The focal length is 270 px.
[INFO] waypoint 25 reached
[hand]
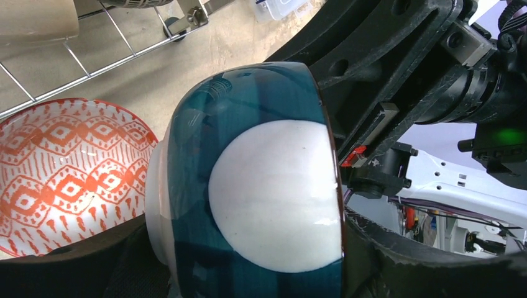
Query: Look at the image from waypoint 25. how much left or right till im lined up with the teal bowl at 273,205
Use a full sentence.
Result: With respect to the gripper tips, the lateral displacement of the teal bowl at 273,205 is 9 millimetres to the right.
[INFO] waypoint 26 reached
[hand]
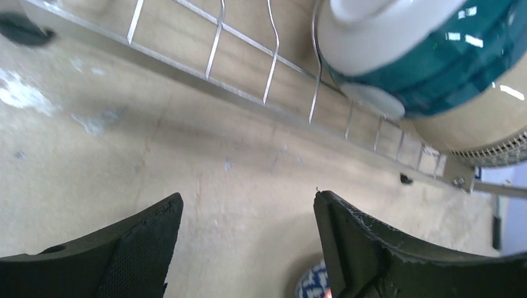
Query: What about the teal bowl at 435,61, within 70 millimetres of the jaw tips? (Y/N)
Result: N
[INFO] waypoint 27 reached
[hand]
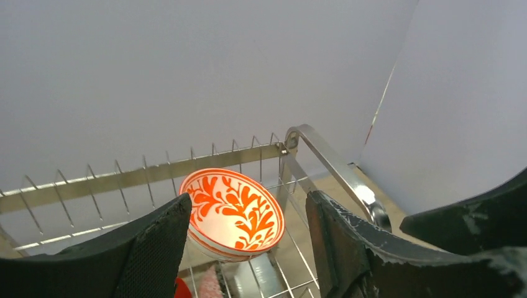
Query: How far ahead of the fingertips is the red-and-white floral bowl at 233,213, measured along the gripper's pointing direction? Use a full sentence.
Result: The fingertips would come level with the red-and-white floral bowl at 233,213 after a forward move of 79 millimetres.
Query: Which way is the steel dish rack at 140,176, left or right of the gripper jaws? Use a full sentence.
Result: The lateral correction needed for the steel dish rack at 140,176 is to the left.
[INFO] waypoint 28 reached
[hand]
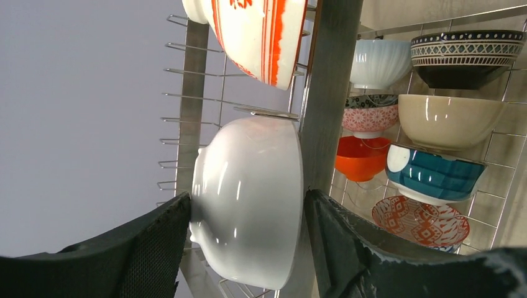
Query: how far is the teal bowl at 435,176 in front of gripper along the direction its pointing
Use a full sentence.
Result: The fingertips would come level with the teal bowl at 435,176 after a forward move of 101 millimetres.
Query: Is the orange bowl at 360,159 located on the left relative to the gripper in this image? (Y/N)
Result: N
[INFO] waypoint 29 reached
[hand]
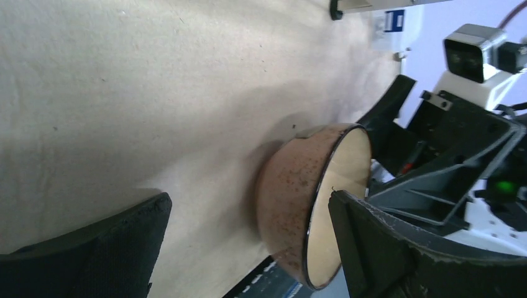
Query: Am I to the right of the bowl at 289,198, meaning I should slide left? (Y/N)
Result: N
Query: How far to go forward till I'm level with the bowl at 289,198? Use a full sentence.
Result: The forward offset of the bowl at 289,198 from the gripper's fingertips along the gripper's pointing direction is 10 millimetres.
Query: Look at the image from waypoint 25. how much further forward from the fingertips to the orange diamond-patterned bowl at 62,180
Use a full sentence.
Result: The approach depth from the fingertips to the orange diamond-patterned bowl at 62,180 is about 48 millimetres.
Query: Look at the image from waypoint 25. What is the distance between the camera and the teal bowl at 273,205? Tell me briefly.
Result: The depth of the teal bowl at 273,205 is 73 millimetres.
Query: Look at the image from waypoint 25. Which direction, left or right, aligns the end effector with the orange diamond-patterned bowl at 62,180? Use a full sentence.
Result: To grasp the orange diamond-patterned bowl at 62,180, the jaws have to slide left.
